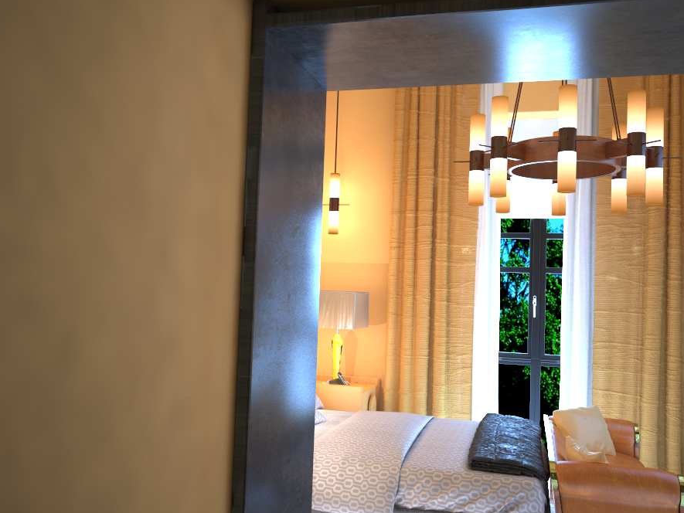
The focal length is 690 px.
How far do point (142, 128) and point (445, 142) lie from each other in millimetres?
4663

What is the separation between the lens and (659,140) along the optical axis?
3.36m

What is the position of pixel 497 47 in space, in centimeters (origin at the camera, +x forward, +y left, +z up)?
(193, -44, 59)

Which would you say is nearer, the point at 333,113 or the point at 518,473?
the point at 518,473

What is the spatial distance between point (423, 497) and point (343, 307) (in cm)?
219

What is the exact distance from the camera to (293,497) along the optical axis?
2.14 metres

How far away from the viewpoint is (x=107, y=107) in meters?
1.23

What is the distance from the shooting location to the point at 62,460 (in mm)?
1131

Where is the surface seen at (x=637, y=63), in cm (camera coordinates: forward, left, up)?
(202, -87, 57)

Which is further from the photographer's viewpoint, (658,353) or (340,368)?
(340,368)

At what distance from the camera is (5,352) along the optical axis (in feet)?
3.28

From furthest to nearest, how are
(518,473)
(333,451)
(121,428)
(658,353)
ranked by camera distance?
(658,353), (333,451), (518,473), (121,428)

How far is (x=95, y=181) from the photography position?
3.95ft

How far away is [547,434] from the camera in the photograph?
3.98m

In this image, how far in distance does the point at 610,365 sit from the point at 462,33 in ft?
13.9

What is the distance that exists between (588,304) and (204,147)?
4523mm

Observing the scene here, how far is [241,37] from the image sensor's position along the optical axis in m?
1.79

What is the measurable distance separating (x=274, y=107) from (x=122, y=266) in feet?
2.64

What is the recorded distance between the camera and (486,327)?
18.7 feet

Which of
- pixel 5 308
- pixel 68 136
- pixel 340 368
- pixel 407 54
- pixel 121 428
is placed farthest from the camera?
pixel 340 368

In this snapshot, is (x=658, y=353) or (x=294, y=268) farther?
(x=658, y=353)

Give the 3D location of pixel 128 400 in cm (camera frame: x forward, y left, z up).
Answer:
(131, 41, -28)

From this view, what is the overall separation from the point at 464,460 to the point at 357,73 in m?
2.28
